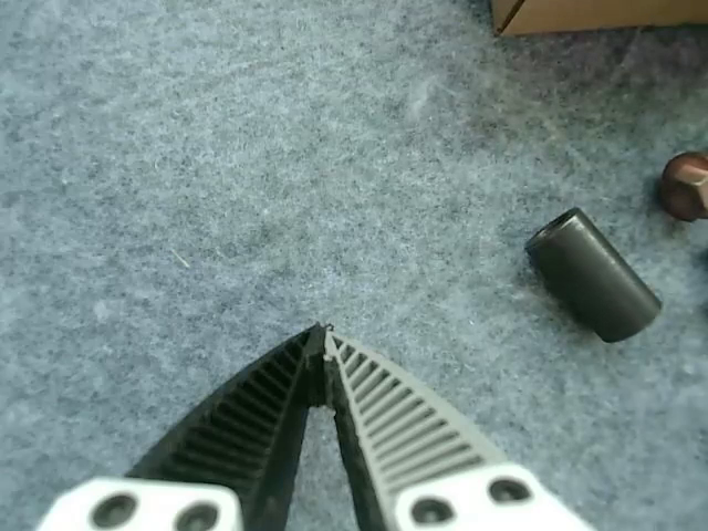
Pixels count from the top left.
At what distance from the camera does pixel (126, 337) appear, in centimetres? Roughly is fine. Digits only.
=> 13
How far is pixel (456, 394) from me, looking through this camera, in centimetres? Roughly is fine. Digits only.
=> 14
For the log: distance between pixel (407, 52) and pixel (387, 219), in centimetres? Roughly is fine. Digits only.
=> 5
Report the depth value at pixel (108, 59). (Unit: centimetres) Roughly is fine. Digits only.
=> 14
